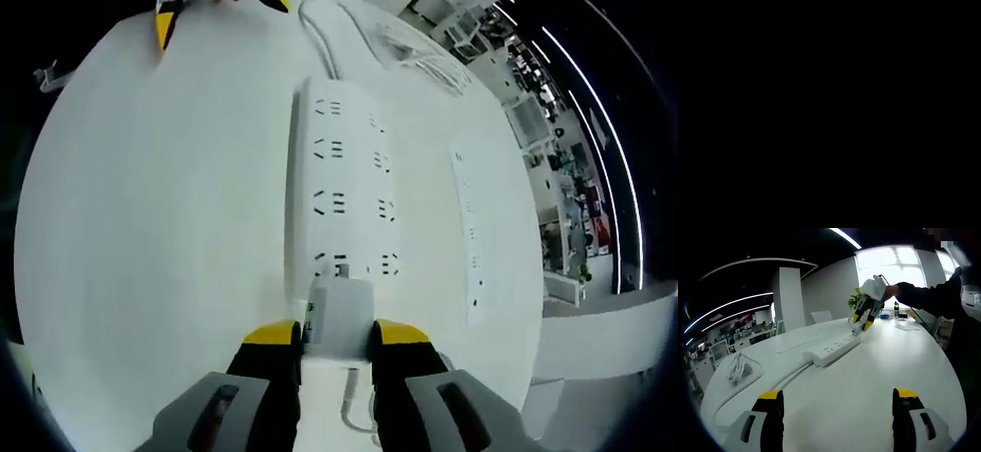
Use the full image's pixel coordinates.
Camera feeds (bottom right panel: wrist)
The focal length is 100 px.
Checking point 791,329 against point 862,277, the one with less depth is point 862,277.
The straight-line distance between point 854,283 and point 802,308 is 5.3 feet.
In this image, the depth of point 854,283 is roughly 7.2 feet.
The depth of point 837,278 minus the depth of point 884,323 comes out to 5.4 feet.
From where the picture was taken, point 802,308 is about 8.7 feet away.
The distance from the camera to point 821,288 is 9.4 feet.
As the crow flies, point 884,323 to point 862,277 is 6.5 feet.
